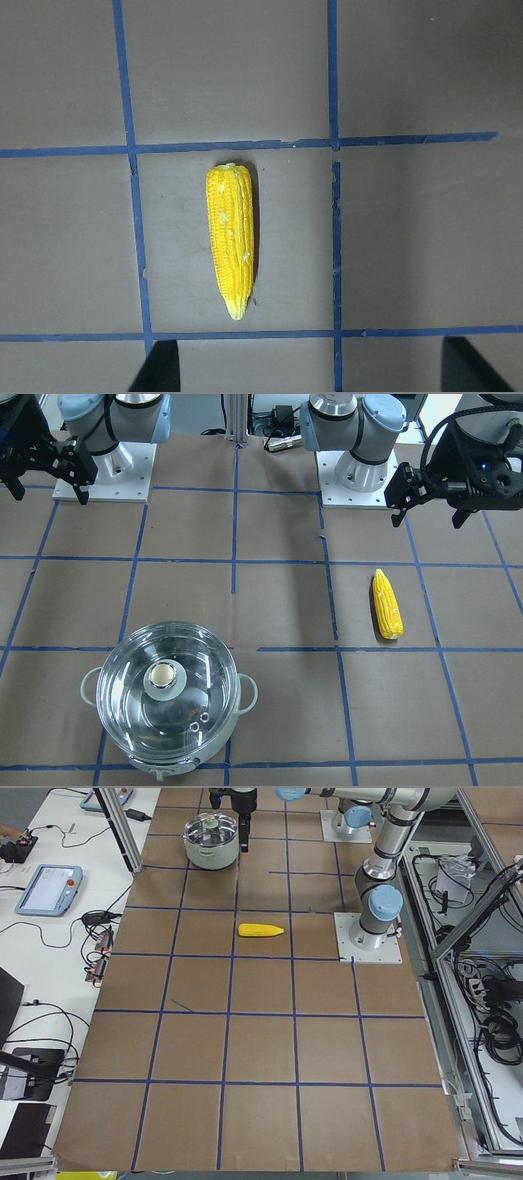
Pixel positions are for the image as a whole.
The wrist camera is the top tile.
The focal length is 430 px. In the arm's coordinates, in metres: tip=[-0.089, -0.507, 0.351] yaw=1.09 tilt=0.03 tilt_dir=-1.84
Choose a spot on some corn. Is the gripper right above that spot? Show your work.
Corn: at (231, 239)
Where the gripper would land: (293, 207)
Gap right in the picture ≈ -0.070 m
Gap up in the picture ≈ -0.028 m
Picture right, in the arm's axes = (cos(yaw), sin(yaw)) = (cos(1.09), sin(1.09)) = (0.462, 0.887)
Picture up, in the arm's axes = (-sin(yaw), cos(yaw)) = (-0.887, 0.462)
Move = gap right × picture right + gap up × picture up = -0.070 × (0.462, 0.887) + (-0.028) × (-0.887, 0.462) = (-0.008, -0.075) m
New position = tip + move = (-0.089, -0.507) + (-0.008, -0.075) = (-0.097, -0.582) m
Length of the move = √((-0.008)² + (-0.075)²) = 0.075 m
Lined up (within 0.02 m)? 0.075 ≥ 0.02, so no
